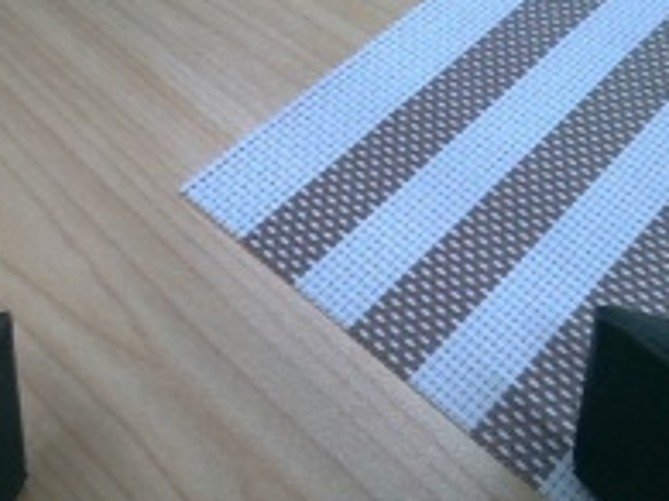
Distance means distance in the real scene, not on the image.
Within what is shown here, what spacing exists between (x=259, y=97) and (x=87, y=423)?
0.218ft

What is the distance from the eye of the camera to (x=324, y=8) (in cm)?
15.1

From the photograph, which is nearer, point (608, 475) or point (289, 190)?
point (608, 475)

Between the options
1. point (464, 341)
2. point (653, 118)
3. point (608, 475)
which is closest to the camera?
point (608, 475)

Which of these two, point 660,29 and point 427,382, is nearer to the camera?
point 427,382

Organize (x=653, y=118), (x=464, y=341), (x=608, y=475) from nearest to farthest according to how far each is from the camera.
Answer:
(x=608, y=475) → (x=464, y=341) → (x=653, y=118)

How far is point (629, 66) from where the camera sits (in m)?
0.151

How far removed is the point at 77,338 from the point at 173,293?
0.016m

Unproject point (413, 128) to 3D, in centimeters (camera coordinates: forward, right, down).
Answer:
(13.6, 1.3, -2.1)

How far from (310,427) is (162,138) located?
0.057 meters

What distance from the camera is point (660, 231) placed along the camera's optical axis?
5.11 inches

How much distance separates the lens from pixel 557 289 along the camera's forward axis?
121 mm

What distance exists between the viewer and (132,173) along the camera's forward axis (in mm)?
123

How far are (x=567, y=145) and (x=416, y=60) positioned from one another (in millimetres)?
32

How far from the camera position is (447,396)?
10.8cm

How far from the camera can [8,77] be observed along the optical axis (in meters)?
0.132

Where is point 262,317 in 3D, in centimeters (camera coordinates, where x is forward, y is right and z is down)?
(11.1, -1.1, 1.0)

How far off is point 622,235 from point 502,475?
0.048 m

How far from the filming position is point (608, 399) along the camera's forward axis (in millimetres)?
88

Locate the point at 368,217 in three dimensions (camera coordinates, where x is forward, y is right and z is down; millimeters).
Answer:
(124, 5, -5)

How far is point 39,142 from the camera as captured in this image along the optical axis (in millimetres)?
124

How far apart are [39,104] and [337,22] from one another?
0.195ft
